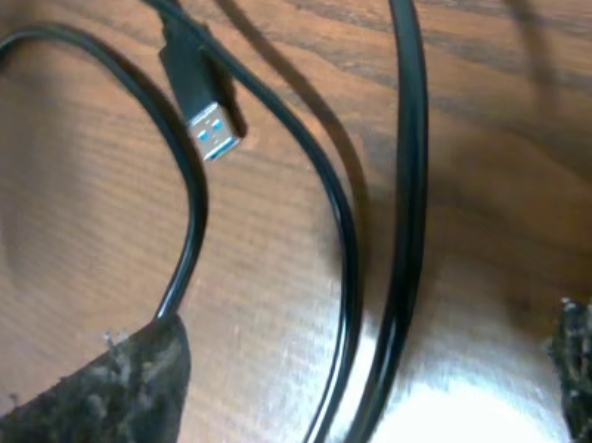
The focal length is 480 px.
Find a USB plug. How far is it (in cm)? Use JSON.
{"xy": [191, 70], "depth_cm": 15.0}
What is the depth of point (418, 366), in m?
0.120
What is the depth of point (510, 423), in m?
0.111
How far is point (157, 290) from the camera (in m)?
0.158
